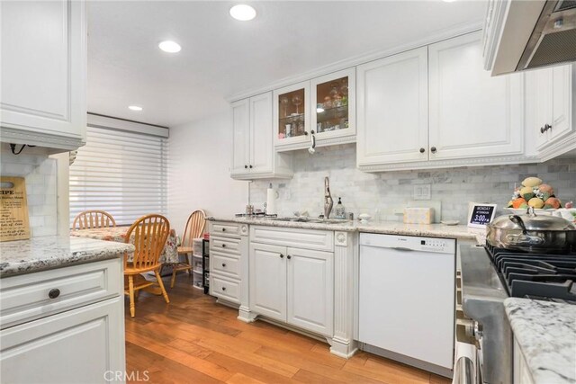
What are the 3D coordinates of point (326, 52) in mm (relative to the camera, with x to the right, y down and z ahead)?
(299, -1091, 2293)

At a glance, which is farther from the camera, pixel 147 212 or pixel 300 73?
pixel 147 212

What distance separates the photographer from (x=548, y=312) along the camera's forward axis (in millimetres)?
497

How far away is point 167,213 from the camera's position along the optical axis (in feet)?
15.6

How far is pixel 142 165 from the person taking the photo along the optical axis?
4453mm

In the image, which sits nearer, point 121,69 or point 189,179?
point 121,69

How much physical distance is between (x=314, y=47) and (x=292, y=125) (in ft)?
2.56

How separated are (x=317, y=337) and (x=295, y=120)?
75.0 inches

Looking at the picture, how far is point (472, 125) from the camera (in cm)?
191

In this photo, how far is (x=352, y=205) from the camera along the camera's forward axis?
2744mm

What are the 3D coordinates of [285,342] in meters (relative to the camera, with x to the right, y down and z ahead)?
(-0.02, 1.17, 2.29)

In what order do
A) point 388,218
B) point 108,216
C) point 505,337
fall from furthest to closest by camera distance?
point 108,216 > point 388,218 > point 505,337

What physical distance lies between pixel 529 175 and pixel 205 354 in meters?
2.57

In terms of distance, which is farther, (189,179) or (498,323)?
(189,179)

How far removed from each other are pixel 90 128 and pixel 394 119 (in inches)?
151

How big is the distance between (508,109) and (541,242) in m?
1.21

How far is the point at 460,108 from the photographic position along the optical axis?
195cm

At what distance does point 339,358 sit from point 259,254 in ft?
3.36

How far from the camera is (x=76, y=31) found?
4.47 ft

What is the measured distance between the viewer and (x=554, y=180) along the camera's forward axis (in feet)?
6.26

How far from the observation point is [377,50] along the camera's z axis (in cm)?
225

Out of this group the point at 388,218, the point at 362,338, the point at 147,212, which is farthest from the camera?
the point at 147,212

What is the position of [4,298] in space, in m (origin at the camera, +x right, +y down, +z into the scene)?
(-0.92, 0.34, 0.95)
